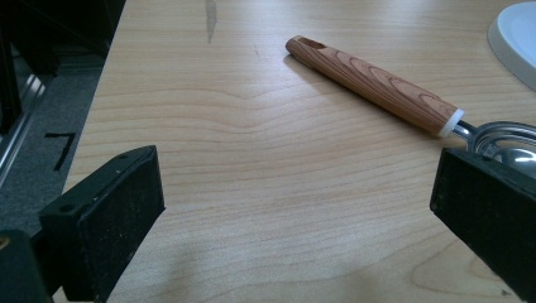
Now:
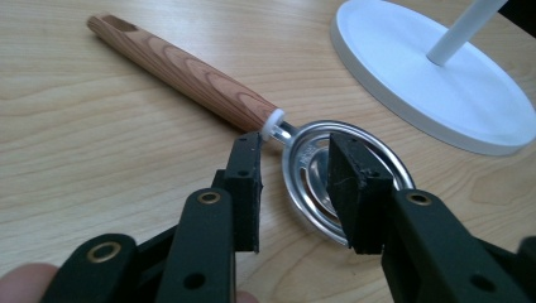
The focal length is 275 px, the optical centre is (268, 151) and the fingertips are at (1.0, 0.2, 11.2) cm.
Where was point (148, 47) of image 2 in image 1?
[338, 59]
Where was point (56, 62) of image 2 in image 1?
[268, 73]
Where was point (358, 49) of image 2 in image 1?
[531, 57]
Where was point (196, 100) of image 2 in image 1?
[375, 101]
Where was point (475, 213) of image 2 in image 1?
out of view
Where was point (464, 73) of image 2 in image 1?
out of view
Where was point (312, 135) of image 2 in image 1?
[492, 135]
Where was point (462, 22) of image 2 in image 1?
out of view
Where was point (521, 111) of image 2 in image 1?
out of view
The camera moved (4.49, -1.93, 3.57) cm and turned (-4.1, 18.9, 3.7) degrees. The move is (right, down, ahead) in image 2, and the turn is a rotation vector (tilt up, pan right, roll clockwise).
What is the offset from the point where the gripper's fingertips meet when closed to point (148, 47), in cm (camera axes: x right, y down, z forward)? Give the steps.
Same point in image 1: (338, 59)
Lens distortion: small
Without the rotation = (338, 59) rotated by (4.1, -18.9, -3.7) degrees = (240, 38)
Parallax in x = 240 - 148 = 92 px
Pixels from centre = 240 - 268 = -28 px
Depth = (focal length · move right - pixels from centre · move ahead) / parallax = (275 · 4.49 - (-28) · 3.57) / 92 = (1234.75 - (-99.96)) / 92 = 1334.71 / 92 = 14.5 cm
Right of the camera = (x - centre x) · depth / focal length = (148 - 268) · 14.5 / 275 = -6.3 cm
Down from the camera = (y - centre y) · depth / focal length = (47 - 151) · 14.5 / 275 = -5.5 cm
Offset = (right, down, depth) - fingertips = (-6.3, -5.5, 14.5) - (1.0, 0.2, 11.2) = (-7.3, -5.7, 3.3) cm
Between the fingers? no
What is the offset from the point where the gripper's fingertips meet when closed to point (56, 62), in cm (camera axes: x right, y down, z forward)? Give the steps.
Same point in image 1: (268, 73)
Lens distortion: small
Without the rotation = (268, 73) rotated by (4.1, -18.9, -3.7) degrees = (166, 49)
Parallax in x = 166 - 56 = 110 px
Pixels from centre = 166 - 268 = -102 px
Depth = (focal length · move right - pixels from centre · move ahead) / parallax = (275 · 4.49 - (-102) · 3.57) / 110 = (1234.75 - (-364.14)) / 110 = 1598.89 / 110 = 14.5 cm
Right of the camera ≈ -11.3 cm
Down from the camera ≈ -4.8 cm
Offset = (right, down, depth) - fingertips = (-11.3, -4.8, 14.5) - (1.0, 0.2, 11.2) = (-12.3, -5.0, 3.3) cm
Between the fingers? no
